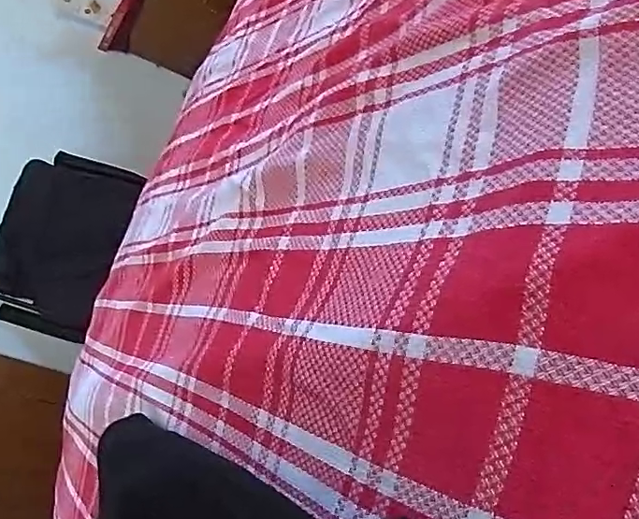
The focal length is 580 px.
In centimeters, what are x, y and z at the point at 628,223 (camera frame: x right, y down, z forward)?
(7.1, -1.2, 12.2)

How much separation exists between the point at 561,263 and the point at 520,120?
58 millimetres

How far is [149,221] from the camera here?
1.664ft

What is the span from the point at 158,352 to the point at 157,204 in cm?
18.0

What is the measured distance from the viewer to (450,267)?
6.58 inches

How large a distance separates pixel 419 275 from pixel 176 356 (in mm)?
197

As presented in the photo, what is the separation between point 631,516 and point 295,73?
13.70 inches

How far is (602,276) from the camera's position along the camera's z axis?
0.12m

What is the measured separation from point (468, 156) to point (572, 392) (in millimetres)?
94

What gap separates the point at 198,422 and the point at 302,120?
0.17 m

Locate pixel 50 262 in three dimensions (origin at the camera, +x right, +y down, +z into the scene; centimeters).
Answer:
(-93.8, -3.4, 187.8)

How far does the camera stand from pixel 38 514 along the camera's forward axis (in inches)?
68.90

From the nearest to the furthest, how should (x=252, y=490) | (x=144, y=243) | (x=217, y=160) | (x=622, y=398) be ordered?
(x=622, y=398), (x=252, y=490), (x=217, y=160), (x=144, y=243)

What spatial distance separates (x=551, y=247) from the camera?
0.14m

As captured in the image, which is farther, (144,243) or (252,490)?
(144,243)

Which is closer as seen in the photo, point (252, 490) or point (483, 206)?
point (483, 206)

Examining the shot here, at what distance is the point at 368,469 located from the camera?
0.16m

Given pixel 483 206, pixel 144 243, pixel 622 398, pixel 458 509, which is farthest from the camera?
pixel 144 243

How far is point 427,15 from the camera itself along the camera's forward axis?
254 millimetres

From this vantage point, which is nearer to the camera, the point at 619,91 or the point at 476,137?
the point at 619,91

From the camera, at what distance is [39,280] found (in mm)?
1869

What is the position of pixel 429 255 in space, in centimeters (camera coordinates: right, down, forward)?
(3.4, -0.2, 17.9)

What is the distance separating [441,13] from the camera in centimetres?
24.3
